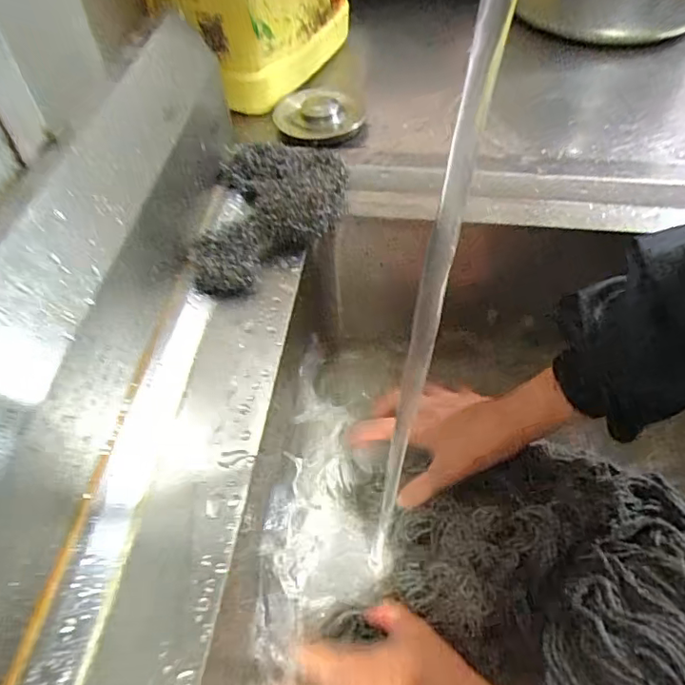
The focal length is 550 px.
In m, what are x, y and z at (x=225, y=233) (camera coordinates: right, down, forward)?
(-0.084, -0.078, 0.394)

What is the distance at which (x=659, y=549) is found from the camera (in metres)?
0.371

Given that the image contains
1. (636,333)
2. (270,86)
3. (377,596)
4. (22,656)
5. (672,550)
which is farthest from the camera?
(270,86)

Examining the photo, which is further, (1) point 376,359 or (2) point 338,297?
(1) point 376,359

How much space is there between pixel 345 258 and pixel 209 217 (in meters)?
0.118

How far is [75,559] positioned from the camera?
26.8cm

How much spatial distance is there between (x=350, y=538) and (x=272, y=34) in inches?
17.05

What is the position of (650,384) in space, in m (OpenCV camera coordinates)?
(0.181, 0.025, 0.323)

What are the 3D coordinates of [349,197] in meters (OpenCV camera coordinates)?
(0.006, -0.115, 0.435)

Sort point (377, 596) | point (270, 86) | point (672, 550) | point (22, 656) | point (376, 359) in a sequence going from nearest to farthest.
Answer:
point (22, 656) < point (672, 550) < point (377, 596) < point (270, 86) < point (376, 359)

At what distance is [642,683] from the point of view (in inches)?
12.33

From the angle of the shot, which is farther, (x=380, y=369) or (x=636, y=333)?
(x=380, y=369)

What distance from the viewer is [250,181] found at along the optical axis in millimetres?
445

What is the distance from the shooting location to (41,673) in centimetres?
24.2

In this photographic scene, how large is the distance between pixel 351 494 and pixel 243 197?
268 millimetres

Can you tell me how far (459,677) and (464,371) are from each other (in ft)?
0.945

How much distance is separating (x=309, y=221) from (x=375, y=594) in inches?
11.66

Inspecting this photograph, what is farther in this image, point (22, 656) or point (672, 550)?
point (672, 550)

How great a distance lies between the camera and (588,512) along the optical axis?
39.7 cm

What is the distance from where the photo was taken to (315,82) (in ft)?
1.756

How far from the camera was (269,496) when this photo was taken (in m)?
0.380

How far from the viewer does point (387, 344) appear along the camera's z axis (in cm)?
54.6

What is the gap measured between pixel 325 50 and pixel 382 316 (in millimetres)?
264
